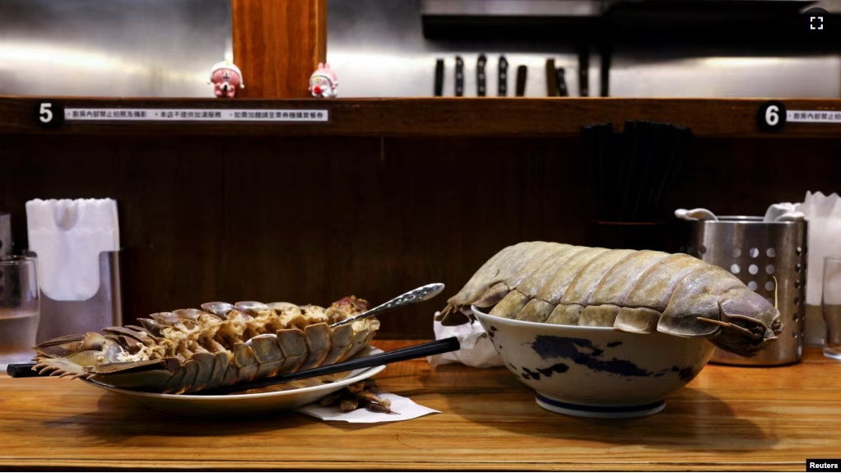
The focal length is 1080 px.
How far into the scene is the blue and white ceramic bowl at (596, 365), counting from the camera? 777 mm
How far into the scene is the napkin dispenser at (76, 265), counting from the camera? 1007 mm
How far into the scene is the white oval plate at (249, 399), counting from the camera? 782 mm
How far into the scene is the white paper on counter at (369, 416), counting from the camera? 814 mm
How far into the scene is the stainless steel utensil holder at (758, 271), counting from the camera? 956 mm
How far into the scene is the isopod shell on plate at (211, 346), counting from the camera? 838 mm
